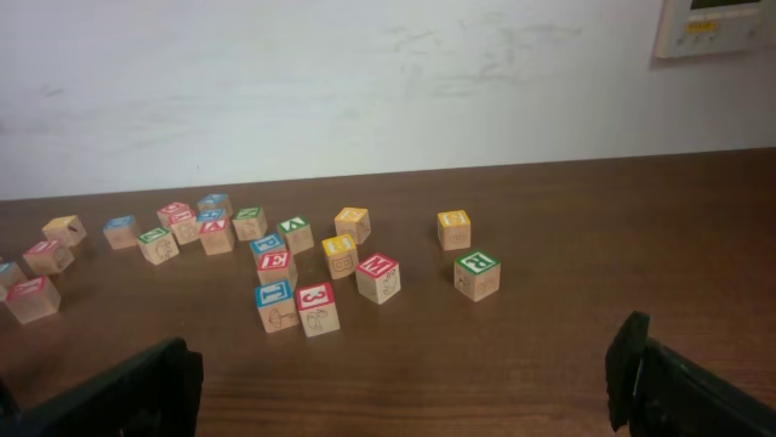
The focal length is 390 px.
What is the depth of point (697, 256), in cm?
38.0
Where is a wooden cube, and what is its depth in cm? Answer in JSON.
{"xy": [378, 279], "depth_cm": 35.1}
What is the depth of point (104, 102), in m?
0.595
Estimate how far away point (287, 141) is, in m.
0.612
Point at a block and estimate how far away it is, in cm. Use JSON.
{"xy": [478, 266], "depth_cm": 35.0}
